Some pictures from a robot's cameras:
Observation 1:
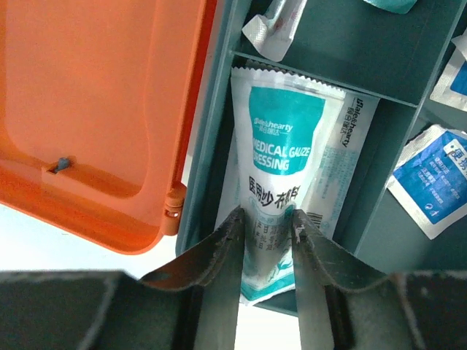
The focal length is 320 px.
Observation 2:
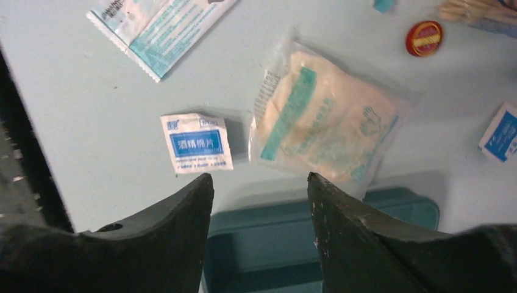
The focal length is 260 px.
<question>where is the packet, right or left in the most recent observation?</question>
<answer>Left</answer>
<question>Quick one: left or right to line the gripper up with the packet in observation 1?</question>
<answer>Right</answer>
